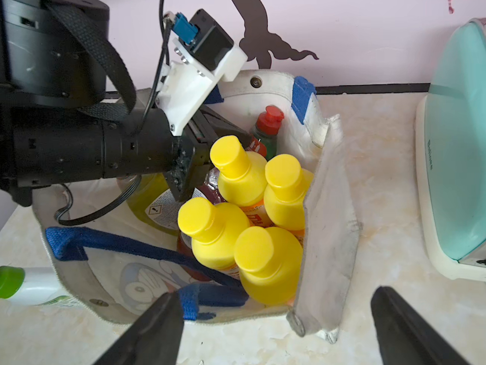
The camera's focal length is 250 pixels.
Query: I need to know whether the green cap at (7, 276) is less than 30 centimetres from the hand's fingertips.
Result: No
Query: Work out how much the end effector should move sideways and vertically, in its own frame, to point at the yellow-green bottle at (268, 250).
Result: Left: 0.7 centimetres, down: 3.4 centimetres
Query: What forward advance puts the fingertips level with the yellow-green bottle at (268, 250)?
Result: Roughly 6.0 centimetres
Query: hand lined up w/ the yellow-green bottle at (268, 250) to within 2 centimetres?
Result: No
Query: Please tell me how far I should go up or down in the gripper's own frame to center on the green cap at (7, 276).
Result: Down: 14.5 centimetres
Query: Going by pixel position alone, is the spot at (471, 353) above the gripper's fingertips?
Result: No
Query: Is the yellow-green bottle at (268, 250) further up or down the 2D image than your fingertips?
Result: Up
